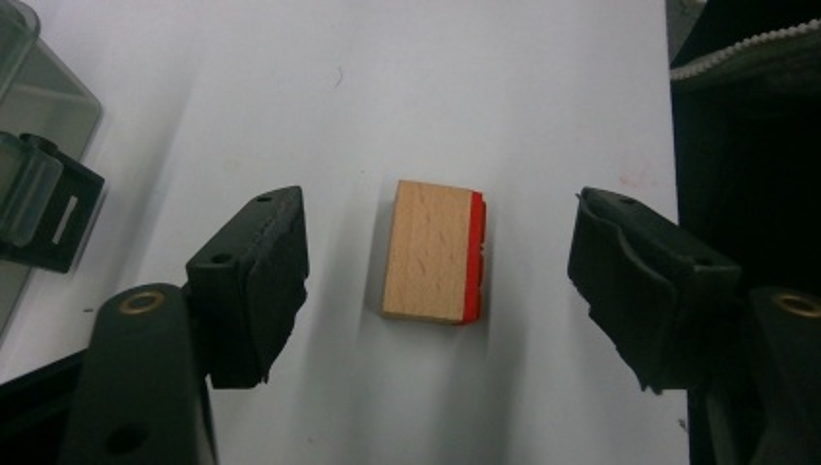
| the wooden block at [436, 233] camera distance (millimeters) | 110 |
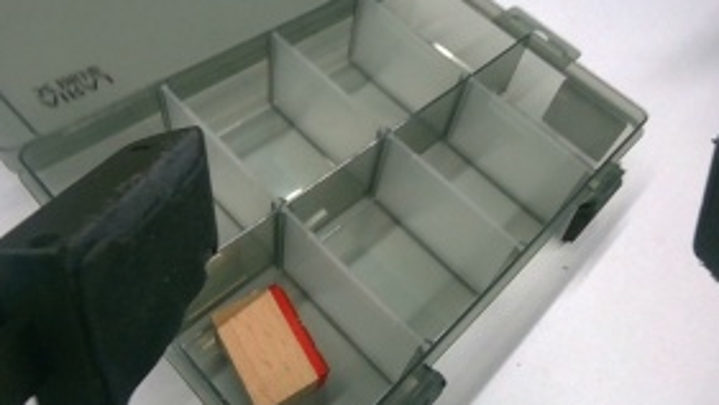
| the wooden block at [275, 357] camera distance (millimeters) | 171 |
